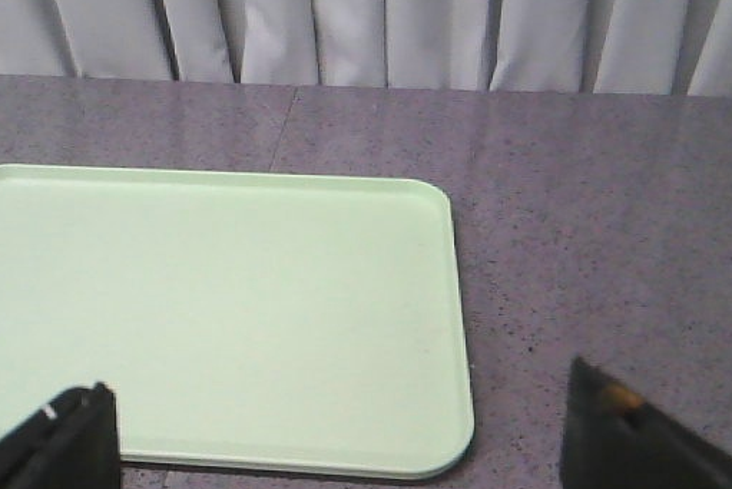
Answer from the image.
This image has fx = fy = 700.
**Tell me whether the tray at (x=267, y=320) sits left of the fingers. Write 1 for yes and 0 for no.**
1

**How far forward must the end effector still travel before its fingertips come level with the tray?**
0.283 meters

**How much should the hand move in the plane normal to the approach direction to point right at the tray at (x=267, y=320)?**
left 0.038 meters; down 0.125 meters

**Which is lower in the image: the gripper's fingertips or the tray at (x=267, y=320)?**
the gripper's fingertips

